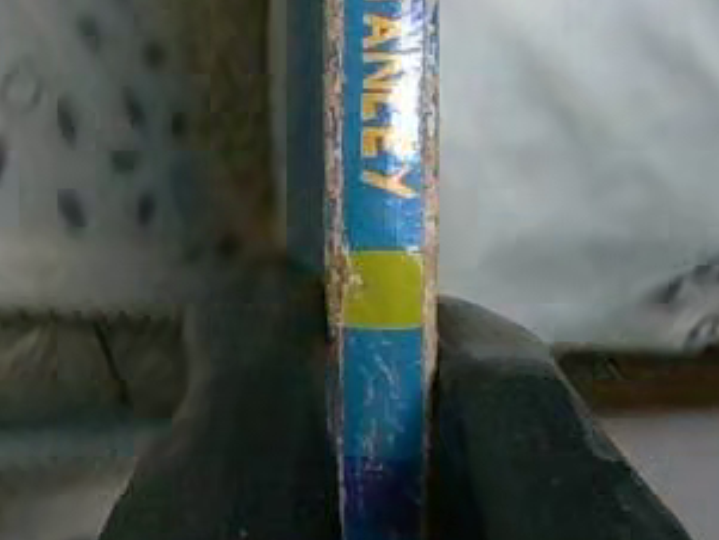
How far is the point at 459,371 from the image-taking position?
74 millimetres

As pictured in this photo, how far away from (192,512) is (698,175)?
195 mm

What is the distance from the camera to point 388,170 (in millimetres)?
76

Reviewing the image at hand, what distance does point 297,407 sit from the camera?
0.229ft

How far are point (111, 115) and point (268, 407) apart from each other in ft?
0.411

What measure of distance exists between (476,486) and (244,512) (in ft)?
0.051

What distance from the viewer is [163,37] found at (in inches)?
7.82

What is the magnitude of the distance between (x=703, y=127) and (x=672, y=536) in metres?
0.177

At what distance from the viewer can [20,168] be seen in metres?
0.160

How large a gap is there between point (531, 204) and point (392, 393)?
0.155 metres

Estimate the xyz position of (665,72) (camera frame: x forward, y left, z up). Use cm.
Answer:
(21.7, -6.6, 4.3)

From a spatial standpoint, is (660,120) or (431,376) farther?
(660,120)

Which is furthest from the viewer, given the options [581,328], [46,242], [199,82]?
[581,328]

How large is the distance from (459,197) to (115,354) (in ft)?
0.273

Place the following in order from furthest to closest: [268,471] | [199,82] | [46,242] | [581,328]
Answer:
[581,328] > [199,82] > [46,242] > [268,471]

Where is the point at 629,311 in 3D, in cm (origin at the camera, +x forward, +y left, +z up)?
(25.1, -6.8, -1.1)

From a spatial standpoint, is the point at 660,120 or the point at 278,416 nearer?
the point at 278,416

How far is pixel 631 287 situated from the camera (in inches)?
9.66

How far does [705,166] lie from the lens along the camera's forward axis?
0.230 m

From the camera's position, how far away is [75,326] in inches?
6.62

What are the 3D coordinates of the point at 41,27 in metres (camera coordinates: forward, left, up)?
(0.168, 0.056, 0.043)

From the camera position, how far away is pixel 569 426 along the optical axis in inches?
2.77

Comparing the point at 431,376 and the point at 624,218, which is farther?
the point at 624,218
